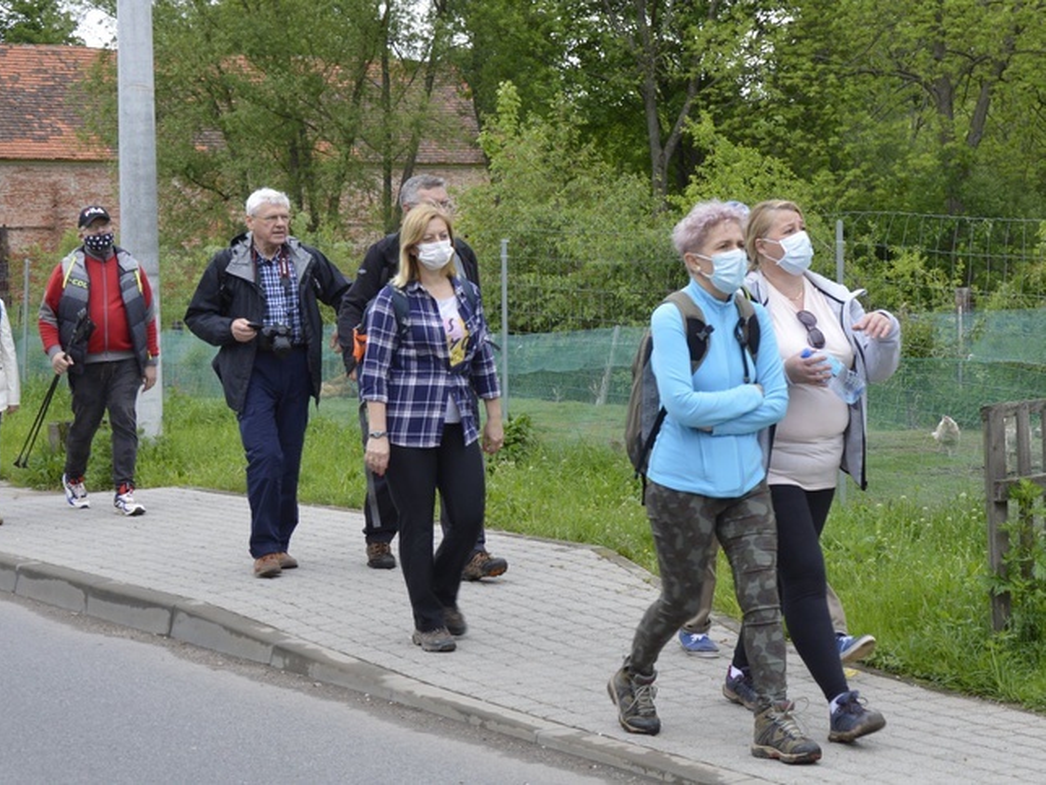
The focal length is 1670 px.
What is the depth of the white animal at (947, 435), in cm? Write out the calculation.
Edge pixels: (956, 421), (939, 446)
Real span ≈ 18.5 cm
Span in the image = √((956 − 939)² + (446 − 421)²) = 30 px
Distance from the camera = focal length × real span / span in the image = 1670 × 18.5 / 30 = 1029.8 cm
